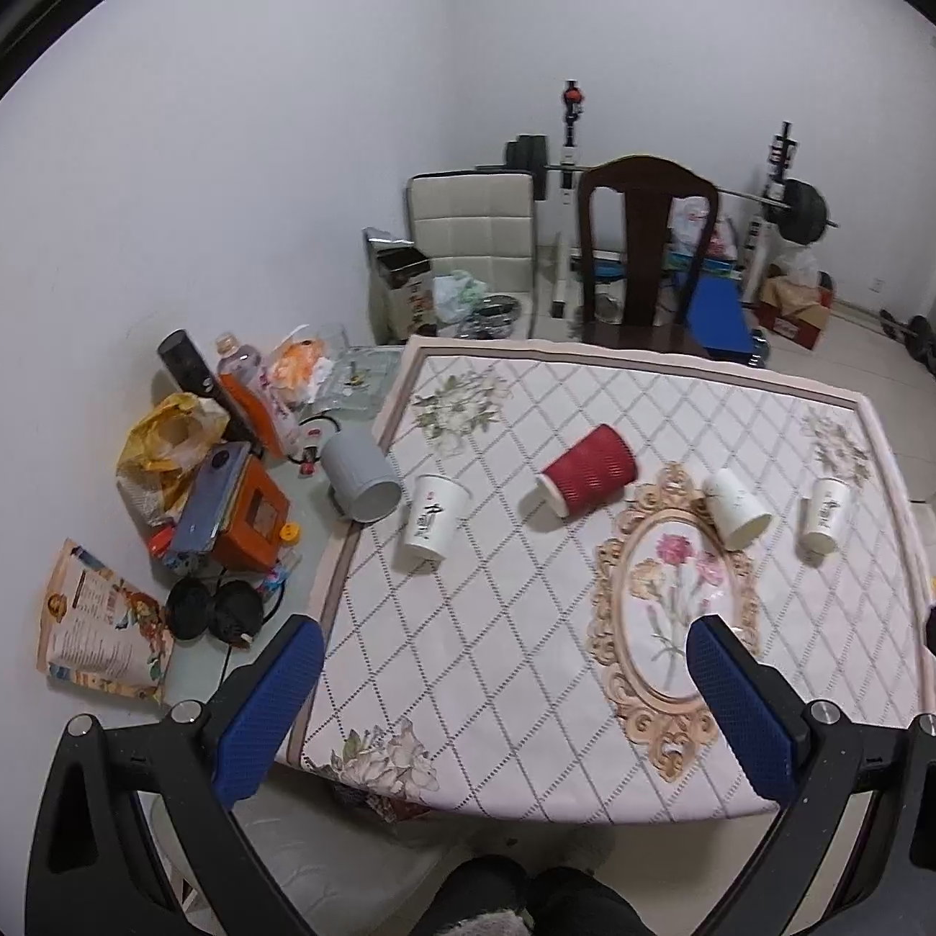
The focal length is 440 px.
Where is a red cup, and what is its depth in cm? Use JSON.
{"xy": [597, 466], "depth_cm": 51.6}
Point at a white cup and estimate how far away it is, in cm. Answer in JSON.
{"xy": [441, 502], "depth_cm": 51.0}
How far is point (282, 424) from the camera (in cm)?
60.1
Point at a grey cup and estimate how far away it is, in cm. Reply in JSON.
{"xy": [364, 482], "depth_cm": 51.3}
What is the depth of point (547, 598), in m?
0.501
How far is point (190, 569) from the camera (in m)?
0.519
